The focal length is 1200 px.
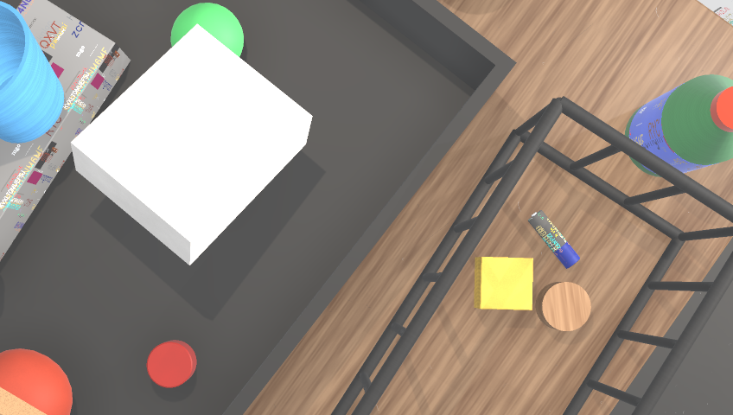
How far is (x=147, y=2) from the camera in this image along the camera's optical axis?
969 millimetres

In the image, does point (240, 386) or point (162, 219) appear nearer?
point (162, 219)

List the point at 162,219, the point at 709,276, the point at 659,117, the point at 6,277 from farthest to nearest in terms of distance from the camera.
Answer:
the point at 709,276
the point at 6,277
the point at 659,117
the point at 162,219

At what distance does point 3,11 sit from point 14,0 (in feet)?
0.494

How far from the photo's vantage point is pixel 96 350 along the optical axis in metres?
0.951

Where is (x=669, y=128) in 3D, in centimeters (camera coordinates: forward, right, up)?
(85.5, 21.6, 5.6)

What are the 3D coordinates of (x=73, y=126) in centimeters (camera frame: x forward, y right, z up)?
(92.0, -22.5, 6.2)

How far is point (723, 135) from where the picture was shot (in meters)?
0.825

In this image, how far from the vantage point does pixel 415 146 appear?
0.970 meters

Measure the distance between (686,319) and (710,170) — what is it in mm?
948

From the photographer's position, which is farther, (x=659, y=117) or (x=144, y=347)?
(x=144, y=347)

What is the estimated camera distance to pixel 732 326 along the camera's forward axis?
6.174ft

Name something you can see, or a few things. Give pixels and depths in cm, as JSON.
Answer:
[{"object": "battery", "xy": [553, 239], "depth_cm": 95.8}, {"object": "cylinder", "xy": [171, 363], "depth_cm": 92.1}, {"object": "box", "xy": [191, 143], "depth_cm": 83.7}]

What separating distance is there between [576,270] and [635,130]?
0.122m

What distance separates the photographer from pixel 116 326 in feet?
3.126

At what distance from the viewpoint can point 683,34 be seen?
3.236 ft

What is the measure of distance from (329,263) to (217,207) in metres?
0.164

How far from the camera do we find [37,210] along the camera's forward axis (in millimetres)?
956
